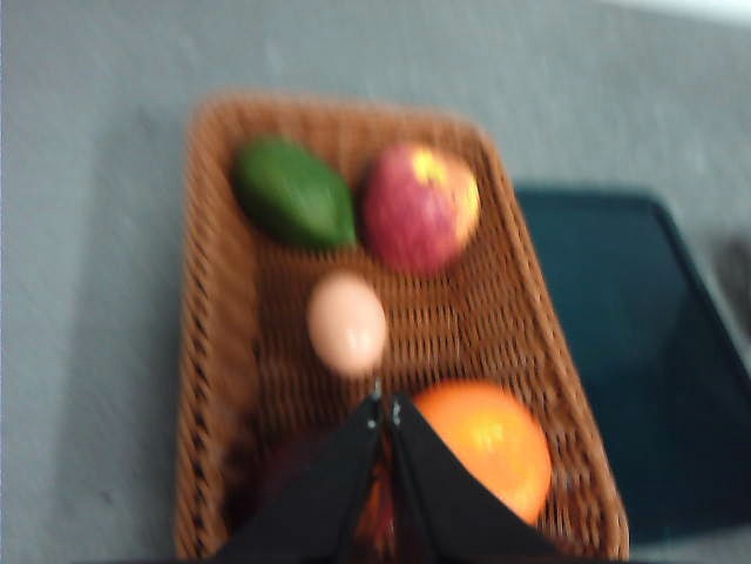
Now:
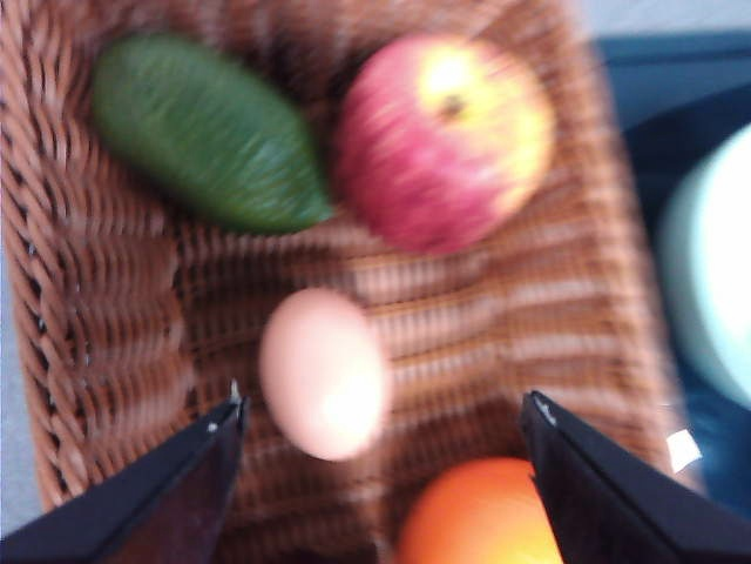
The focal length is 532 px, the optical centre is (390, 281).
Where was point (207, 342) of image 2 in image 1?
[269, 313]
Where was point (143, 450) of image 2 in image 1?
[235, 345]
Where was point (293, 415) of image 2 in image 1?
[330, 333]
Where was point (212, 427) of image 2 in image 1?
on the gripper
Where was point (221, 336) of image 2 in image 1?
[279, 310]
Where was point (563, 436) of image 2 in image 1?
on the gripper
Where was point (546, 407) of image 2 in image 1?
on the gripper
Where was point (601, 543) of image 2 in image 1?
on the gripper
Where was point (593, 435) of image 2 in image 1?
on the gripper
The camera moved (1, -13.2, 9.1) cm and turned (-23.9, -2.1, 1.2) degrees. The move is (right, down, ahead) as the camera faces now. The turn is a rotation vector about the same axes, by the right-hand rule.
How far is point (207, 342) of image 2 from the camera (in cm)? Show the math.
Same point in image 1: (269, 313)
Lens distortion: small
Without the rotation = (269, 313) rotated by (23.9, 2.1, -1.2) degrees = (281, 86)
Shift in y = 86 - 342 = -256 px
Pixels from centre = 86 - 281 = -195 px
Depth = (focal length * move down - pixels from centre * move ahead) / shift = (532 * (-13.2) - (-195) * 9.1) / (-256) = (-7022.4 - (-1774.5)) / (-256) = -5247.9 / (-256) = 20.5 cm
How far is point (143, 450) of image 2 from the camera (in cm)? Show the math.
Same point in image 1: (235, 345)
Lens distortion: small
Without the rotation = (235, 345) rotated by (23.9, 2.1, -1.2) degrees = (250, 122)
Shift in y = 122 - 450 = -328 px
Pixels from centre = 122 - 281 = -159 px
Depth = (focal length * move down - pixels from centre * move ahead) / shift = (532 * (-13.2) - (-159) * 9.1) / (-328) = (-7022.4 - (-1446.9)) / (-328) = -5575.5 / (-328) = 17.0 cm
